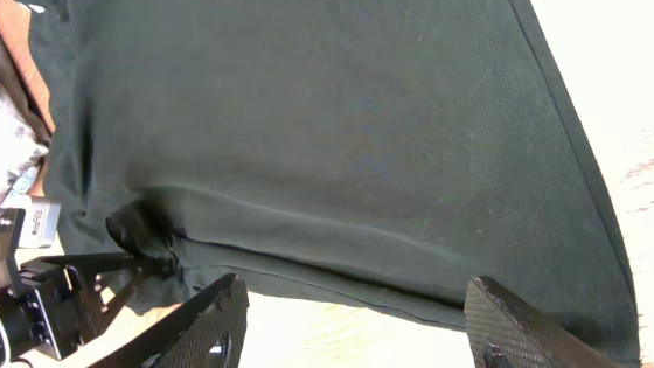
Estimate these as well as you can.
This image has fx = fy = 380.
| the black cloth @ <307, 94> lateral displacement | Left by 3.7 centimeters |
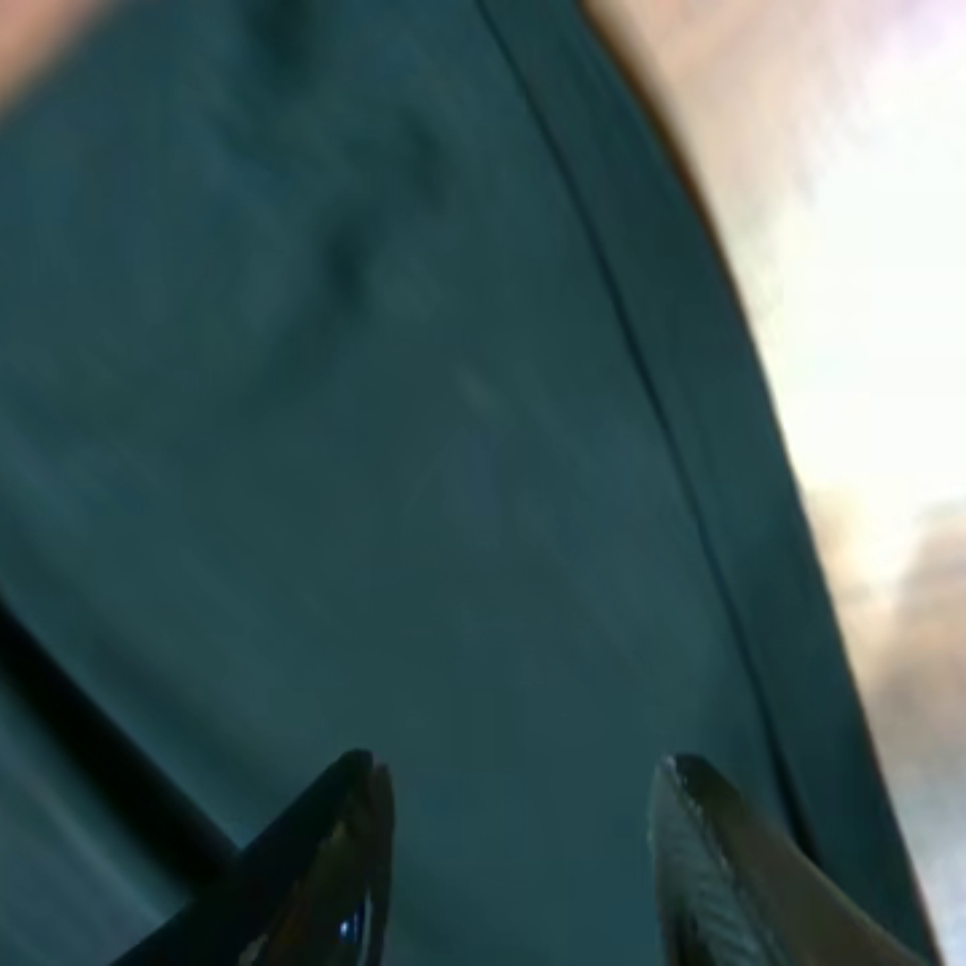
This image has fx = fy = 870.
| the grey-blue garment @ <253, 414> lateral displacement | Left by 7.4 centimeters |
